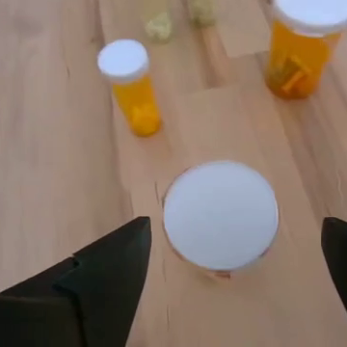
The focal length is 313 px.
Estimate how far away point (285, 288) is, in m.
0.171
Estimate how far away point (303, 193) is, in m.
0.194
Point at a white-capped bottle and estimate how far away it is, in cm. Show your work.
Position in the image: (220, 216)
Edge pixels: (163, 216), (277, 216)
Size in pixels = 277 - 163 = 114 px
Actual size: about 4.4 cm
Distance from the camera = focal length * actual size / size in pixels = 313 * 4.4 / 114 = 12.1 cm
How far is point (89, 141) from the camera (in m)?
0.215
